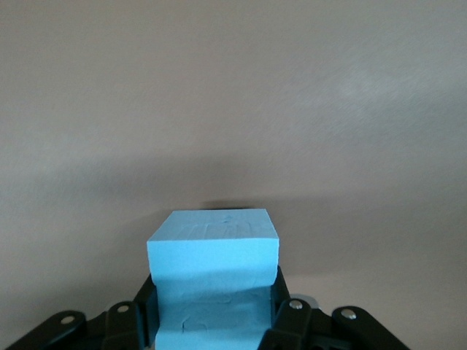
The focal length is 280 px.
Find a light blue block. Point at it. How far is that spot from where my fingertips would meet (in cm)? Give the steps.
Where the fingertips would meet: at (216, 278), depth: about 16.4 cm
Light blue block: at (214, 258), depth: about 12.9 cm
Forward = object depth - fingertip depth = 12.9 - 16.4 = -3.5 cm
Right of the fingertips: about 0.2 cm
Down from the fingertips: about -2.2 cm
Distance = sqrt(forward^2 + right^2 + down^2) = sqrt((-3.5)^2 + 0.2^2 + (-2.2)^2) = 4.1 cm
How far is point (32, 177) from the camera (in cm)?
21.4
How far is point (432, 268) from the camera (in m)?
0.212
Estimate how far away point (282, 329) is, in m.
0.094
